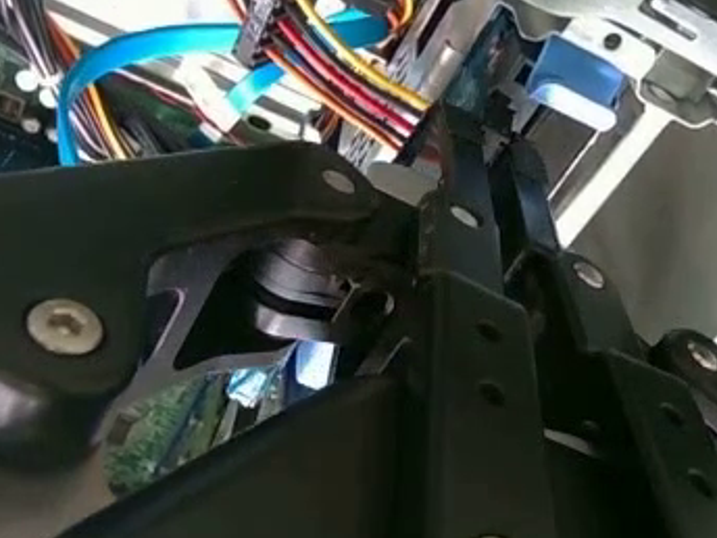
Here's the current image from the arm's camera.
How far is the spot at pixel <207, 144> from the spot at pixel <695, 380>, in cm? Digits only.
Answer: 19.5
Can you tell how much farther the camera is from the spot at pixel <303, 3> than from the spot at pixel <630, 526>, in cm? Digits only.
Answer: 6.9
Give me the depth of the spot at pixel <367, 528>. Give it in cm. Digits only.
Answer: 7.2
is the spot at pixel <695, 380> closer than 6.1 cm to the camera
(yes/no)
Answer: no
